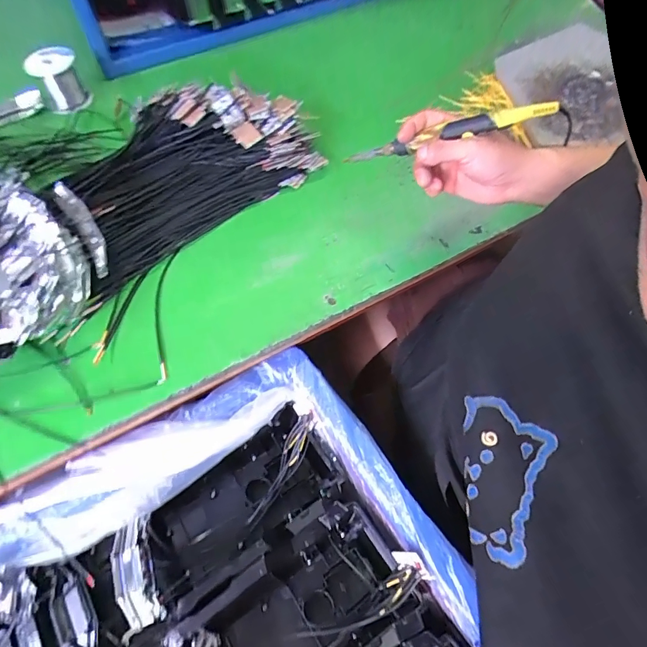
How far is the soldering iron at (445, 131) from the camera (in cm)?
41.2
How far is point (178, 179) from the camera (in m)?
0.489
